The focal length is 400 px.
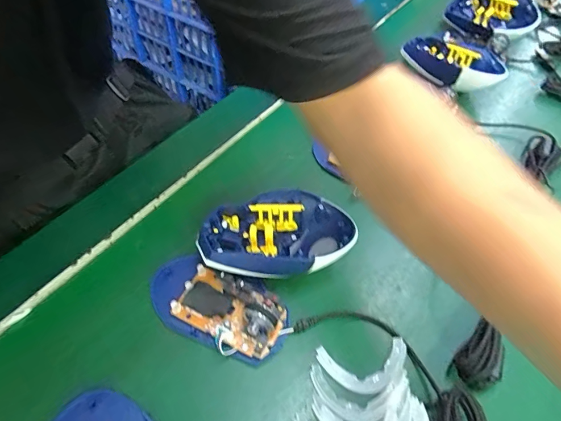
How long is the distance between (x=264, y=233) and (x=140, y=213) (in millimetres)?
119

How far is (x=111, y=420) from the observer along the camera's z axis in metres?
0.255

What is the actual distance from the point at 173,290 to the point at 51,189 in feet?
0.604

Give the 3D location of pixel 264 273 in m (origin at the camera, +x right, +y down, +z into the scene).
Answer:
(-0.013, 0.048, 0.309)

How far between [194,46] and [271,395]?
55.2cm

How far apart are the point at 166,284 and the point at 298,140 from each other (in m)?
0.196

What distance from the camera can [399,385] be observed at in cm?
25.9

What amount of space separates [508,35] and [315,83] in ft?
1.428

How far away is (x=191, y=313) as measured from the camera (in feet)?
0.982

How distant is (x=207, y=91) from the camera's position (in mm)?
697

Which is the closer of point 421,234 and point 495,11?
point 421,234

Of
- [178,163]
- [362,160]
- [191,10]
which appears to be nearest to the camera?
[362,160]

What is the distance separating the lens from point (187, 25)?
2.050 ft

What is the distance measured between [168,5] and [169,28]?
0.040 meters

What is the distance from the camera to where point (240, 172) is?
39.8 cm

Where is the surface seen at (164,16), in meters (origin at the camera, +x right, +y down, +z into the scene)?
(-0.185, -0.308, 0.634)

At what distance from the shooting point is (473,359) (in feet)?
0.927

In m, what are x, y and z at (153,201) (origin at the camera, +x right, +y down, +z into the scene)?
(-0.118, -0.008, 0.369)

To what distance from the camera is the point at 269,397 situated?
273mm

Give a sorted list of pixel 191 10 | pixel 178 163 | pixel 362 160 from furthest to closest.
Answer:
1. pixel 191 10
2. pixel 178 163
3. pixel 362 160

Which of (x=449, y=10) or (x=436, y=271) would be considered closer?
(x=436, y=271)

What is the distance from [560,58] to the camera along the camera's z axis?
1.779ft
